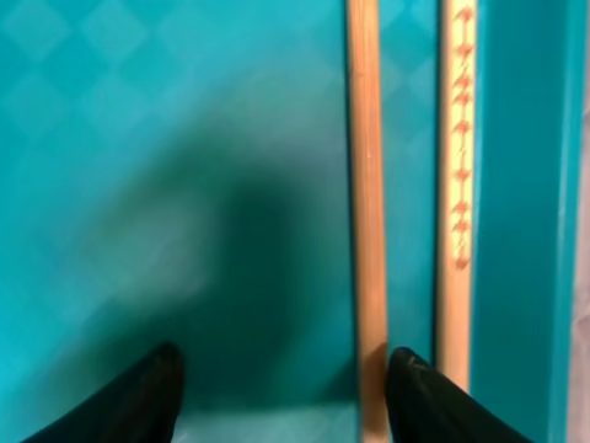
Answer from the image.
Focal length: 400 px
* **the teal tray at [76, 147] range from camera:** 9 centimeters
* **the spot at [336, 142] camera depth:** 10 centimeters
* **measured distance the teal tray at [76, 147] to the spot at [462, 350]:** 11 centimeters
